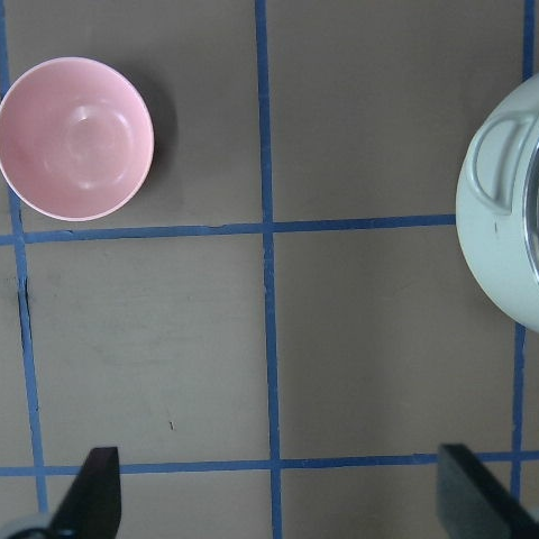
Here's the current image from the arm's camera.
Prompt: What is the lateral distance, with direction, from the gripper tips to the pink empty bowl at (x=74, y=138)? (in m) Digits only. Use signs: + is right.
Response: -0.161

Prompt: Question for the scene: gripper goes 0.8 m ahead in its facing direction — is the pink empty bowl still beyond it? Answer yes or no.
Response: No.

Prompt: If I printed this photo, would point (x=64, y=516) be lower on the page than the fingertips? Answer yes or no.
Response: Yes.

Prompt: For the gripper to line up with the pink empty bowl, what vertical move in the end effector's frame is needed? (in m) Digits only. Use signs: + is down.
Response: -0.146

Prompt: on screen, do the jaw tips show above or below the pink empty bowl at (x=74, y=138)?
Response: Below.

